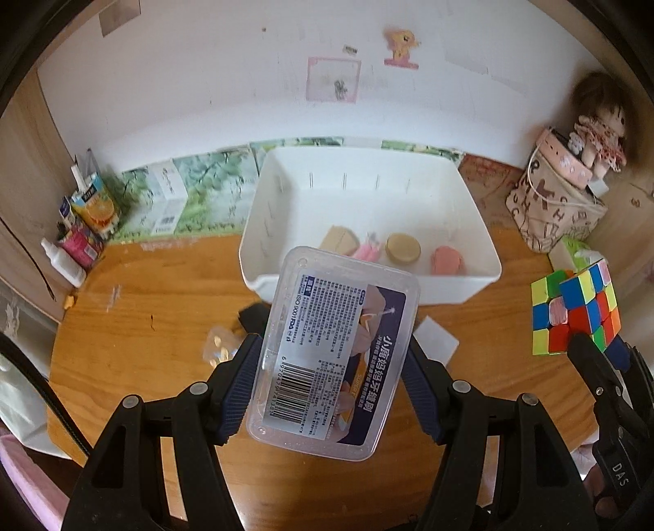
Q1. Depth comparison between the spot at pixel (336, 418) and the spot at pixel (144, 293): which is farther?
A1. The spot at pixel (144, 293).

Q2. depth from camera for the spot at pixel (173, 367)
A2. 272 mm.

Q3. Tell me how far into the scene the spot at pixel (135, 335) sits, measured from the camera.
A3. 289 mm.

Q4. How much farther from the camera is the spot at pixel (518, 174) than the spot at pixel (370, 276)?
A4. 291 mm.

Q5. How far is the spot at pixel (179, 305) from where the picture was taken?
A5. 318 mm.

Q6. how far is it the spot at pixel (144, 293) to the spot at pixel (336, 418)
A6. 382 mm.

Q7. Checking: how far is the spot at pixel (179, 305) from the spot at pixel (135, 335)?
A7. 91 mm.

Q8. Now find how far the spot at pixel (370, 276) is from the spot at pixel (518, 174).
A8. 529 mm.

